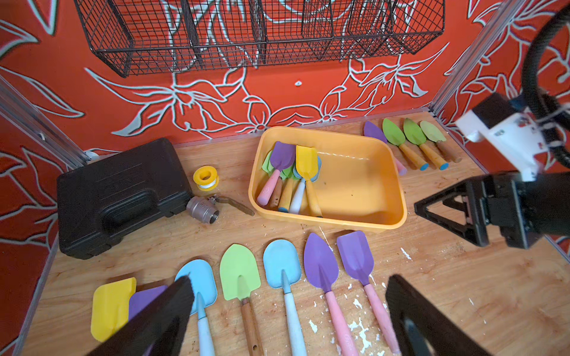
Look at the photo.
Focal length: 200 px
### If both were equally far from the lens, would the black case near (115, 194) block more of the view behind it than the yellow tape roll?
Yes.

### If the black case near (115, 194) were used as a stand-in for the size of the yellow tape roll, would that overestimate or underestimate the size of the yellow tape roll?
Overestimate.

